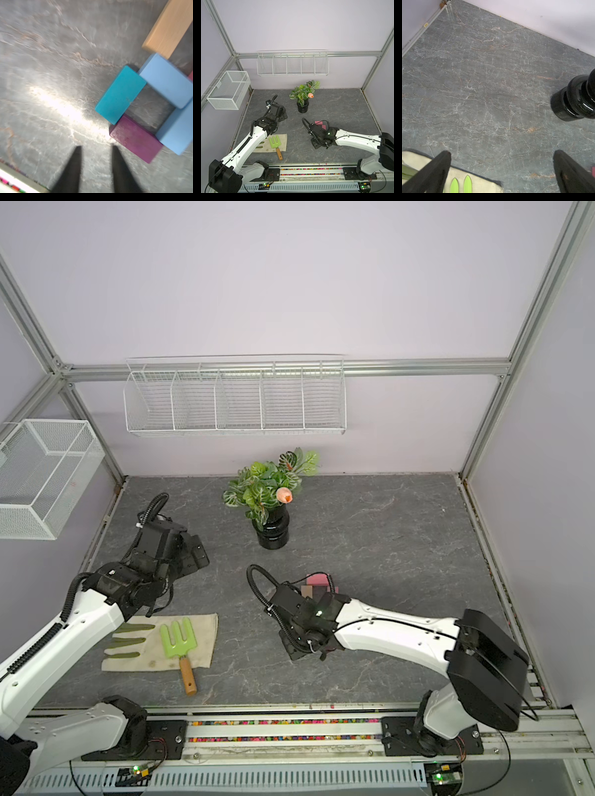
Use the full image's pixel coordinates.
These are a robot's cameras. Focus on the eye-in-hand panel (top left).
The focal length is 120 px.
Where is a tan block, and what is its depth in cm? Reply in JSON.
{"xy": [172, 22], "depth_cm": 12.4}
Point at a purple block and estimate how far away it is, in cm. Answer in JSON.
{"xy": [136, 139], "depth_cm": 14.2}
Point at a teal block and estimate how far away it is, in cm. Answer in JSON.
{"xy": [120, 94], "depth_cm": 13.5}
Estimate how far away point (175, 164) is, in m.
0.158
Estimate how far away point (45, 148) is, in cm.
16.4
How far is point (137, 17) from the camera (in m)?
0.138
